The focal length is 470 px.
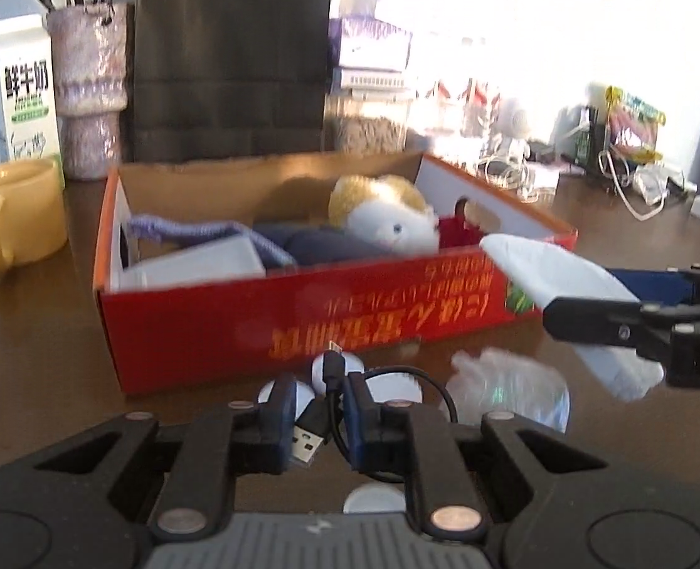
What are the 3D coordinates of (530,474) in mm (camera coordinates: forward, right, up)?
(70, 31, -32)

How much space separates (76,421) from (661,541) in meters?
0.260

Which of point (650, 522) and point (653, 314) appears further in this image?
point (653, 314)

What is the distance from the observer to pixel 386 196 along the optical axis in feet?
1.345

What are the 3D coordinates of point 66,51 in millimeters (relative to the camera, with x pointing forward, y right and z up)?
(453, -351, 292)

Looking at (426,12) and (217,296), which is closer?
(217,296)

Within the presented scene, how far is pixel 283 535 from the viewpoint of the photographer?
0.056 metres

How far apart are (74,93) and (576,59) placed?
0.879 metres

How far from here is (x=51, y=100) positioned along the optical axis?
46.1 cm

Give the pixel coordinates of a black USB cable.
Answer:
[324,418]

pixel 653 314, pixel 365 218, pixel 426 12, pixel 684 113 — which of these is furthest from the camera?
pixel 684 113

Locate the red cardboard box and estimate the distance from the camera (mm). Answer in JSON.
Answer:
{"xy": [299, 334], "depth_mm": 261}

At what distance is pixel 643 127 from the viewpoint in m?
0.849

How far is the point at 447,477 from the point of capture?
0.236ft

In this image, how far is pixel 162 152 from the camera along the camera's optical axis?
57.1 centimetres

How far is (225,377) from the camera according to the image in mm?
257

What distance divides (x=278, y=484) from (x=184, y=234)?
0.614 feet

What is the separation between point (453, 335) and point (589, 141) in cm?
70.5

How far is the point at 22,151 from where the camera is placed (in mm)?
454
